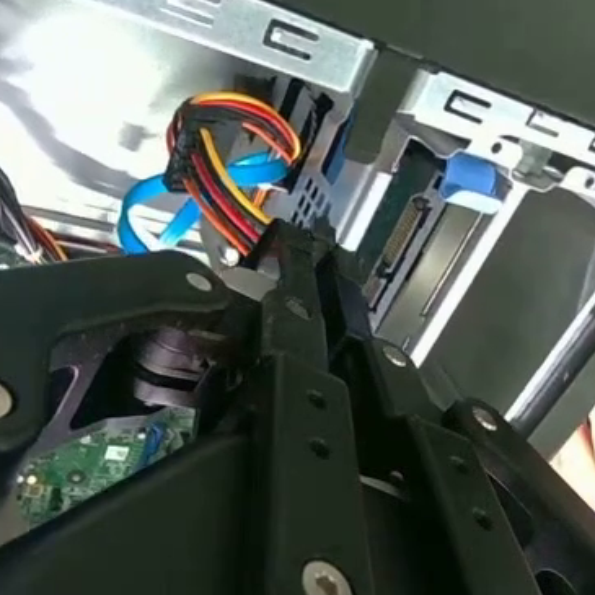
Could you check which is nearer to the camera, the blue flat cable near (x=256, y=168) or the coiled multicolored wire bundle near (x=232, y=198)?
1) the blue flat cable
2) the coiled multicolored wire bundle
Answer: 2
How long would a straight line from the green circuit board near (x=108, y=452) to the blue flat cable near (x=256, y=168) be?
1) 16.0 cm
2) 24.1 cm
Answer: 2
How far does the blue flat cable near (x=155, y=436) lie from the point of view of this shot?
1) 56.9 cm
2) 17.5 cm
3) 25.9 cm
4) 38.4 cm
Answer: 4
